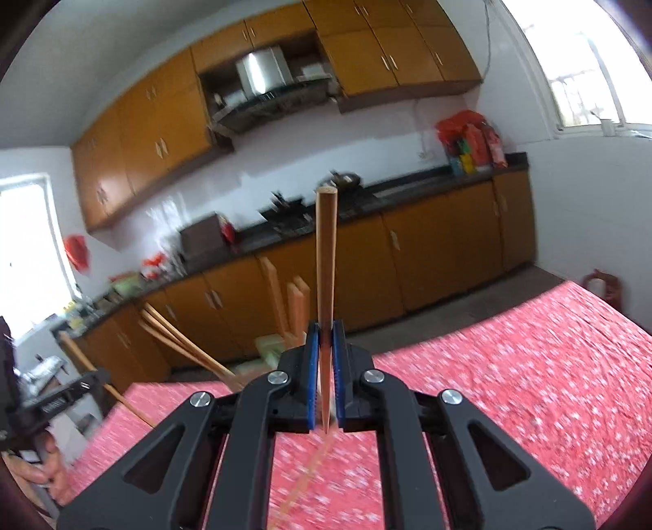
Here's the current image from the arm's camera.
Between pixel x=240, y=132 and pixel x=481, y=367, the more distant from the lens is pixel x=240, y=132.
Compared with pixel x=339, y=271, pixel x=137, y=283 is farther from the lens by 0.38 m.
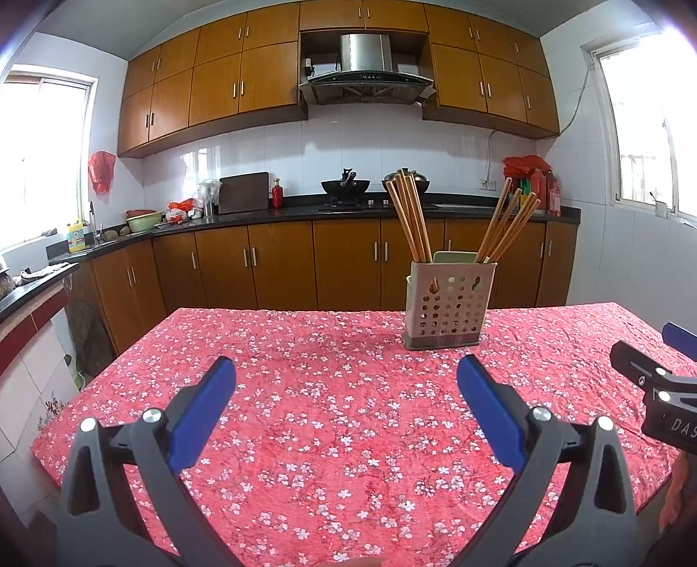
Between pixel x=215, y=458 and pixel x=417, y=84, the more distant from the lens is pixel x=417, y=84.
